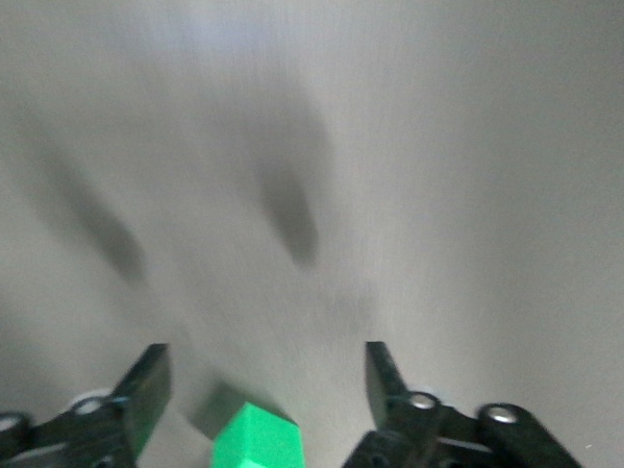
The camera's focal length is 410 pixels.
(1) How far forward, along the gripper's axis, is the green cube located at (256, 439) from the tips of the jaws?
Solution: Roughly 1 in.
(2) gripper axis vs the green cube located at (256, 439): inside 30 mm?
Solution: No.
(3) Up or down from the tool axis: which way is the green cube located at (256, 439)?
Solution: Down.
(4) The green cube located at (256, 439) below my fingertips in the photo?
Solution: Yes.
